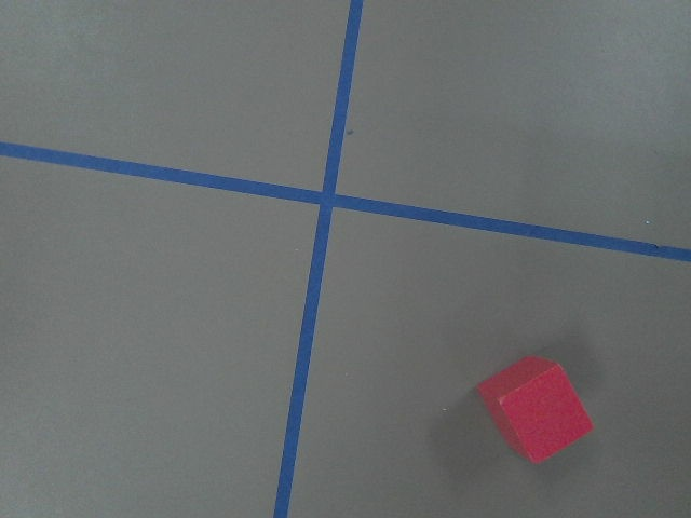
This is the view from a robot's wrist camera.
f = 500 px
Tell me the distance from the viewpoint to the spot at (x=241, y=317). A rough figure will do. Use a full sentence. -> The camera sees the spot at (x=241, y=317) at a depth of 38 cm.
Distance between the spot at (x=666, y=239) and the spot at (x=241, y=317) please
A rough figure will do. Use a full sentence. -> The direct distance between the spot at (x=666, y=239) and the spot at (x=241, y=317) works out to 35 cm.
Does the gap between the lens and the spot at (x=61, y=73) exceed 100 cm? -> nope
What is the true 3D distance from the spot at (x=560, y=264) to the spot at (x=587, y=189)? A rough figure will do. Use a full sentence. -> From the spot at (x=560, y=264) to the spot at (x=587, y=189) it is 7 cm.
